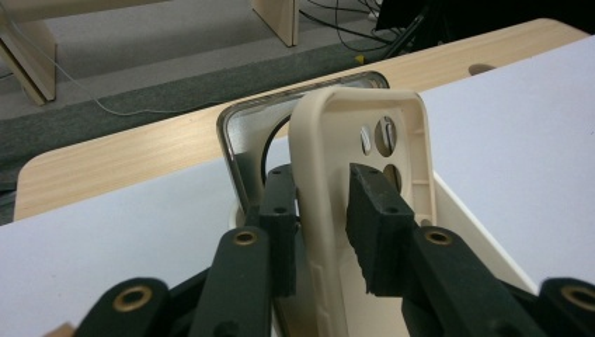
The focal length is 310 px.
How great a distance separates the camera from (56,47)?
5.421 ft

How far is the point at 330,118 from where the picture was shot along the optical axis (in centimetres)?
10.8

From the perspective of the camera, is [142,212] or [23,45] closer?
[142,212]

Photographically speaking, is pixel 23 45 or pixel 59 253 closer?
pixel 59 253

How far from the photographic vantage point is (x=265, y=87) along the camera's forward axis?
4.765ft

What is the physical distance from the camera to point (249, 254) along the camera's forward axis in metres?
0.066

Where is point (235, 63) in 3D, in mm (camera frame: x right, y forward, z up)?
(-322, 1573, 544)

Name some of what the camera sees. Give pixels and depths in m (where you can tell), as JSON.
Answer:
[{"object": "silvery phone-like slab", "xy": [242, 136], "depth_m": 0.121}, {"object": "cream phone case", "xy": [329, 177]}]

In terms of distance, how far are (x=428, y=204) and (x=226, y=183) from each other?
6.68 inches

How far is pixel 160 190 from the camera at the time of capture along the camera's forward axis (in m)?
0.251

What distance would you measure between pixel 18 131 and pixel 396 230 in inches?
65.55

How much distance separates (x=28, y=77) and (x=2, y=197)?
1.713 ft

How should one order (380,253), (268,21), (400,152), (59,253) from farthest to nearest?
(268,21), (59,253), (400,152), (380,253)

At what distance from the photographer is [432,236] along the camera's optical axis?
73 mm

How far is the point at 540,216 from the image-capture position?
24.8 cm

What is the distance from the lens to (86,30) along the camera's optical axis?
178.2 centimetres

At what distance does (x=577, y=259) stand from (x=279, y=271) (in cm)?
26.3

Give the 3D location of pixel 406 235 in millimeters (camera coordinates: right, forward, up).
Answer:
(27, 76, -17)
